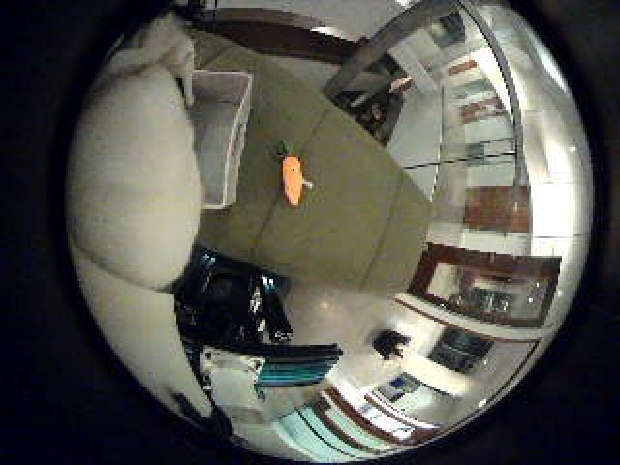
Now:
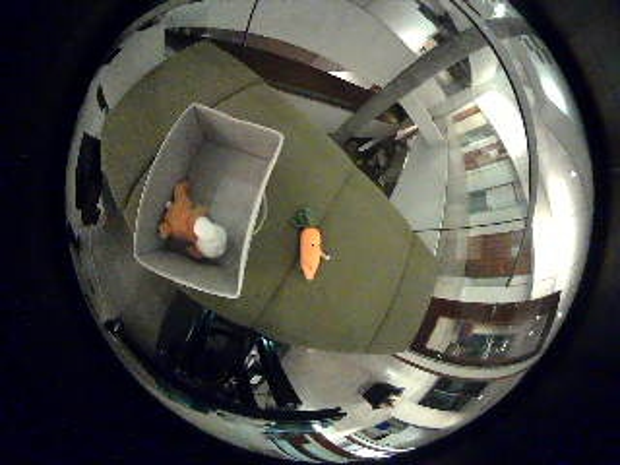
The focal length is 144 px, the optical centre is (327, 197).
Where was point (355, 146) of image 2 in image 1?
[346, 100]
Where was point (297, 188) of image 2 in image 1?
[276, 125]
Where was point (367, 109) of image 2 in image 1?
[354, 61]
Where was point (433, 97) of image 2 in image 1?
[425, 49]
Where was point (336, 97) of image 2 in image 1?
[321, 53]
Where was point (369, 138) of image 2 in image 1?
[360, 92]
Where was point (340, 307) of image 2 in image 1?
[329, 235]
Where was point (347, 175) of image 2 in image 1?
[324, 112]
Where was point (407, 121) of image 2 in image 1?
[400, 72]
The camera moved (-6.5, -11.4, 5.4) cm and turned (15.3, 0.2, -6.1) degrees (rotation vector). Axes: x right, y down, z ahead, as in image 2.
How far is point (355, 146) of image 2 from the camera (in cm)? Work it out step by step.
In image 1: (346, 100)
Lens distortion: too large to triangulate
Estimated depth: about 494.8 cm
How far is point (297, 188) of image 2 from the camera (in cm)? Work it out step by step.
In image 1: (276, 125)
Lens distortion: too large to triangulate
Estimated depth: about 47.4 cm
